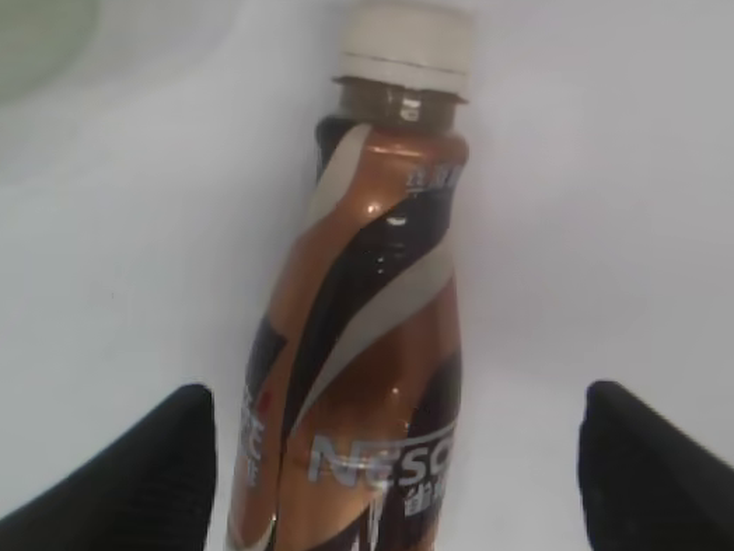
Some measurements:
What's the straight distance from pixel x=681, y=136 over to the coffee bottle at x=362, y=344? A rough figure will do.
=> 0.10m
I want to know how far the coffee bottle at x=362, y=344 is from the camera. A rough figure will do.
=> 0.16m
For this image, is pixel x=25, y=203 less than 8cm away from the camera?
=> No
